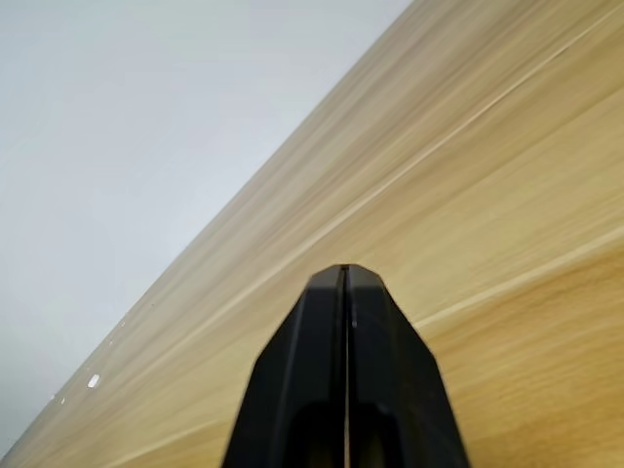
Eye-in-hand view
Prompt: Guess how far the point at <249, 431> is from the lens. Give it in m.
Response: 0.051

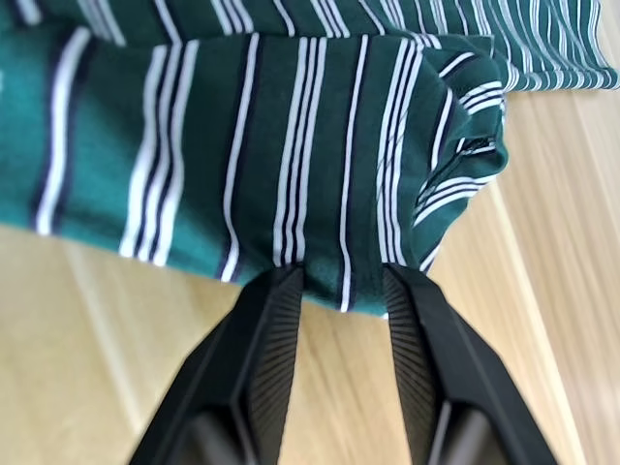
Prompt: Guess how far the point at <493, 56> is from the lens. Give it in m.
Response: 0.172

